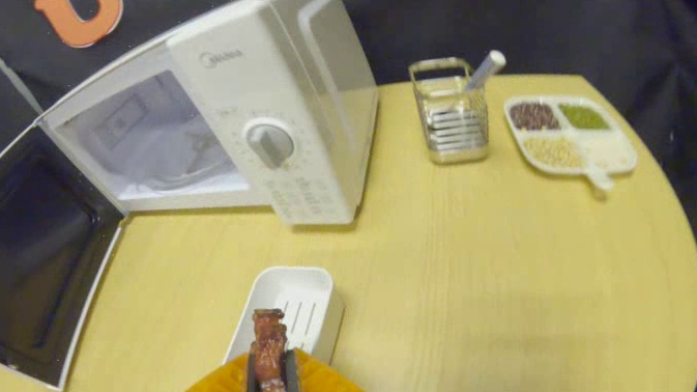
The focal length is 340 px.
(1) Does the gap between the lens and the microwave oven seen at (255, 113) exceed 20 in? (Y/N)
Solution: N
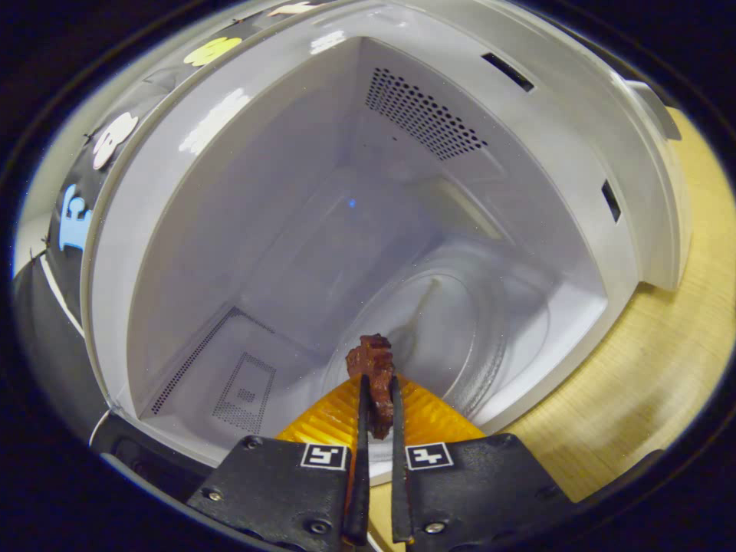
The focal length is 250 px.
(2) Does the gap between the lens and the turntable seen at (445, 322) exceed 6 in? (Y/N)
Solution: Y
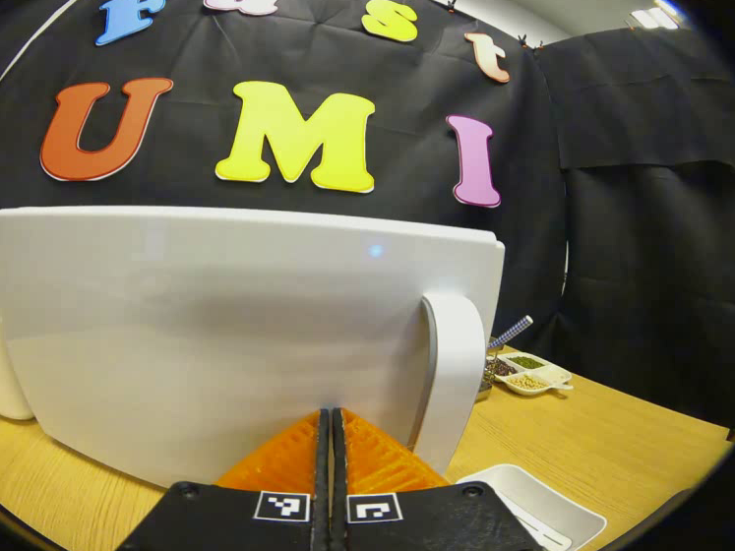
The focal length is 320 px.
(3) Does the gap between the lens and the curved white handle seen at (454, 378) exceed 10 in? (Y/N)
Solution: N
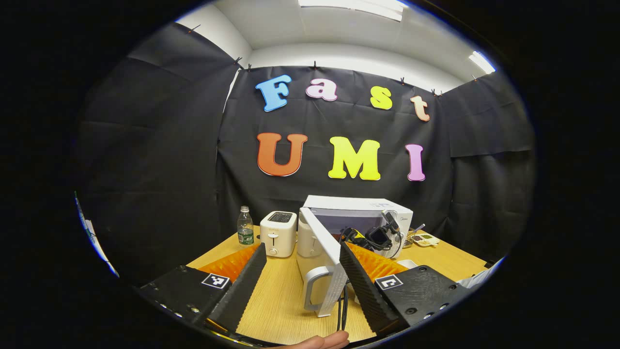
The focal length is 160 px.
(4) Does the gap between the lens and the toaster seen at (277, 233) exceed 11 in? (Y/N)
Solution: Y
